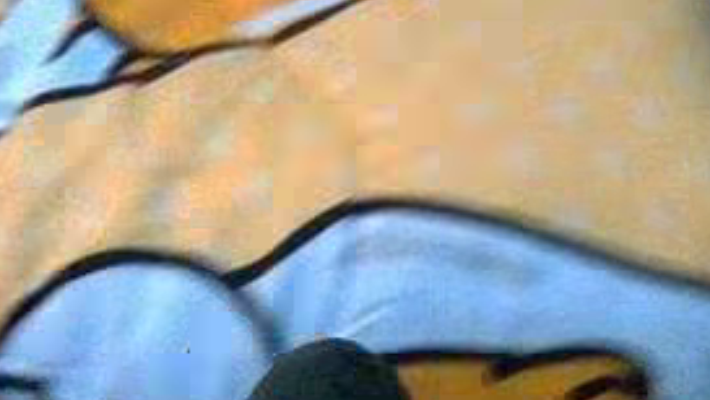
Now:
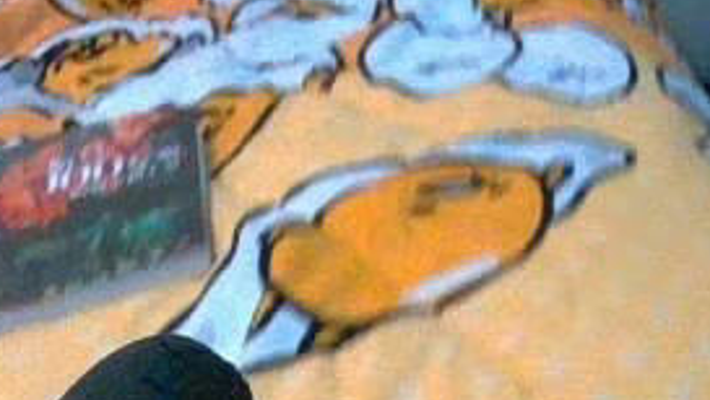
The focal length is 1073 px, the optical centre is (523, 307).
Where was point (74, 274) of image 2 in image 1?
out of view
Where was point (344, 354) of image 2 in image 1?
[155, 88]
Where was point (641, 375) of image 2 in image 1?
[482, 132]
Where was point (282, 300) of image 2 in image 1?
[93, 22]
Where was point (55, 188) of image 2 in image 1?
out of view
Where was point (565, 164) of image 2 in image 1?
out of view
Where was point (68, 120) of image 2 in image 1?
out of view
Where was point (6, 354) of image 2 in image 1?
out of view
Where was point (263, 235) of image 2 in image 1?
out of view
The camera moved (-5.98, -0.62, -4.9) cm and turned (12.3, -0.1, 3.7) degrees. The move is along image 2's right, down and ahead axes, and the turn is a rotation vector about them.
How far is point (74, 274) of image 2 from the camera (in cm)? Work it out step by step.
Same point in image 1: out of view, so can't triangulate
Depth ≈ 50.8 cm
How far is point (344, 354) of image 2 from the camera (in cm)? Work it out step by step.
Same point in image 1: (155, 88)
Lens distortion: small
Corrected for the turn = (155, 88) rotated by (-12.3, 0.1, -3.7) degrees = (158, 345)
Shift in x = 158 − 344 = -186 px
Pixels from centre = 158 − 523 = -365 px
Depth = (focal length × move right − pixels from centre × move ahead) ÷ shift = (1073 × (-5.98) − (-365) × (-4.9)) ÷ (-186) = (-6416.54 − 1788.5) ÷ (-186) = -8205.04 ÷ (-186) = 44.1 cm
